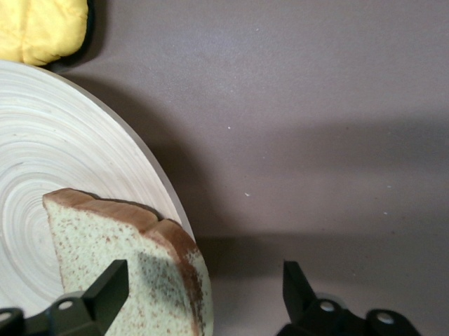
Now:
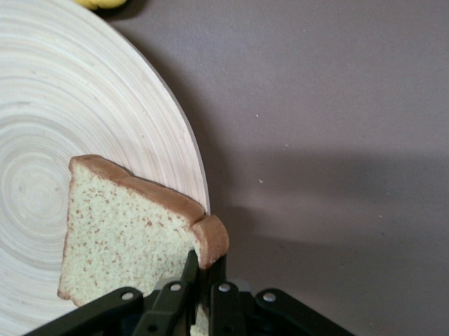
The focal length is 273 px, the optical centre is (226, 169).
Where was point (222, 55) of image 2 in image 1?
[182, 74]
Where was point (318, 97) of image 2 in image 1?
[288, 96]
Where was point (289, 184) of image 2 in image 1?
[277, 192]
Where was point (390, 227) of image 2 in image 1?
[400, 223]
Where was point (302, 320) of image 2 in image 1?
on the gripper
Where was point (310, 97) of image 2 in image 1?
[279, 97]
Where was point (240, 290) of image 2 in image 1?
on the gripper
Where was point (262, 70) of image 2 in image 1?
[224, 80]
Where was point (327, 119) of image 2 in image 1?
[302, 117]
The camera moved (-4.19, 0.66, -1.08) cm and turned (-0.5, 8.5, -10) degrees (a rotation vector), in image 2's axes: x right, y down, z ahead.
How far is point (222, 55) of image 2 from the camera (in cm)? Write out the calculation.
In image 1: (182, 74)
Lens distortion: small
Corrected for the turn = (182, 74) rotated by (0.5, -8.5, 10) degrees = (157, 58)
Parallax in x = 157 − 222 = -65 px
Pixels from centre = 157 − 226 = -69 px
Depth = (focal length × move right − pixels from centre × move ahead) / parallax = (273 × (-4.19) − (-69) × (-1.08)) / (-65) = (-1143.87 − 74.52) / (-65) = -1218.39 / (-65) = 18.7 cm
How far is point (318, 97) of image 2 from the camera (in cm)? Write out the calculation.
In image 1: (288, 96)
Lens distortion: small
Corrected for the turn = (288, 96) rotated by (0.5, -8.5, 10) degrees = (258, 103)
Parallax in x = 258 − 318 = -60 px
Pixels from centre = 258 − 226 = 32 px
Depth = (focal length × move right − pixels from centre × move ahead) / parallax = (273 × (-4.19) − 32 × (-1.08)) / (-60) = (-1143.87 − (-34.56)) / (-60) = -1109.31 / (-60) = 18.5 cm
